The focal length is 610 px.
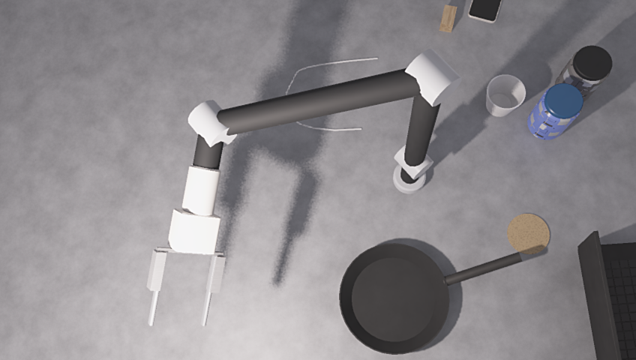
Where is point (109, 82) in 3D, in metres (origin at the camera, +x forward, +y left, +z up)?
(1.563, 0.539, 0.251)

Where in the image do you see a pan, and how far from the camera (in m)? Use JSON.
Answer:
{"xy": [400, 296], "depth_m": 1.361}

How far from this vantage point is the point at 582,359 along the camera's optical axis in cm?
130.1

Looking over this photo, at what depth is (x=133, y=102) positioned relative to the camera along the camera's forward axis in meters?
1.543

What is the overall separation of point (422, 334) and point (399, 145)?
17.45 inches

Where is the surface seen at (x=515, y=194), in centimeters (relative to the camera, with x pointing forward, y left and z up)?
(140.6, -45.9, -3.4)

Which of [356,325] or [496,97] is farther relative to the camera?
[496,97]

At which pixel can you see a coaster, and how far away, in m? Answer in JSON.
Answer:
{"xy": [528, 234], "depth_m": 1.376}

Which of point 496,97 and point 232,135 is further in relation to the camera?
point 496,97

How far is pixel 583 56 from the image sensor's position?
1.332m

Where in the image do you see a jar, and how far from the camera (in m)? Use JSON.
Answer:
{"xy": [555, 111], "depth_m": 1.298}

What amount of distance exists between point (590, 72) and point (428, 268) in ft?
1.823

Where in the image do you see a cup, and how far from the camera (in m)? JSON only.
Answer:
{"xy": [504, 94], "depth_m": 1.467}

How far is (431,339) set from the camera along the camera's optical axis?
129.3cm

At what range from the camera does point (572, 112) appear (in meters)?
1.295

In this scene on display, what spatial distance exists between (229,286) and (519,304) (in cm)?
65.5

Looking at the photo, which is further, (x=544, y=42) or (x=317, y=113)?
(x=544, y=42)

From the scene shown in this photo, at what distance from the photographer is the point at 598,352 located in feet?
4.179

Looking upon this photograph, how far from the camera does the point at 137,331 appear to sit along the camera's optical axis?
4.559 ft

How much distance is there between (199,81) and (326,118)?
34.2 centimetres

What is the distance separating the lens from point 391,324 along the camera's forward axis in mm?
1347
